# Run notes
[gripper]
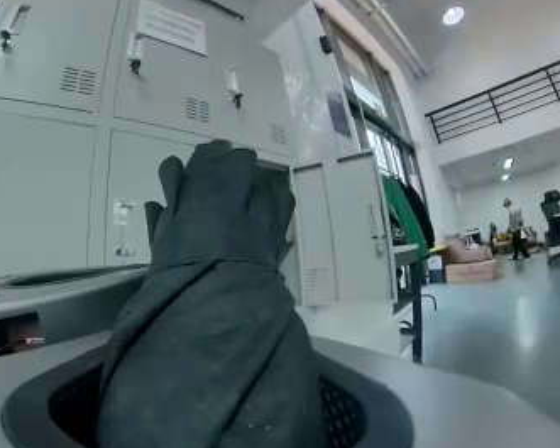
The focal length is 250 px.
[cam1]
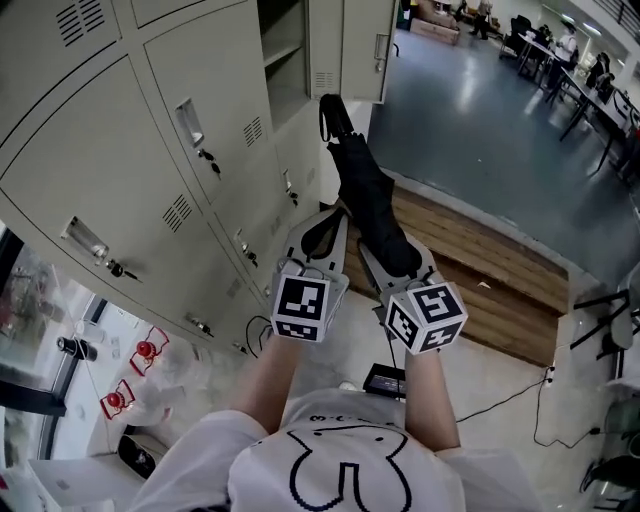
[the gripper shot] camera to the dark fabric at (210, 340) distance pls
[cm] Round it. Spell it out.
seven centimetres
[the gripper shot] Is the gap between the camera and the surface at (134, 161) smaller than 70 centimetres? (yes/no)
yes
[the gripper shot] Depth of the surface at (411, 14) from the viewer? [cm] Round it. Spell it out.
three hundred sixty-five centimetres
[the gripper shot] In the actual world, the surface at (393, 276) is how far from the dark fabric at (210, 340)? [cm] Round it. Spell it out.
sixty-nine centimetres
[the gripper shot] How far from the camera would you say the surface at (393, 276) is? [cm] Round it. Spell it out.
sixty-seven centimetres
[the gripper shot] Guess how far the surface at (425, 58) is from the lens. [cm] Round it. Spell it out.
four hundred seventy-seven centimetres
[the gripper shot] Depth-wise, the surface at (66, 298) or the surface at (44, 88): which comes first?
the surface at (66, 298)
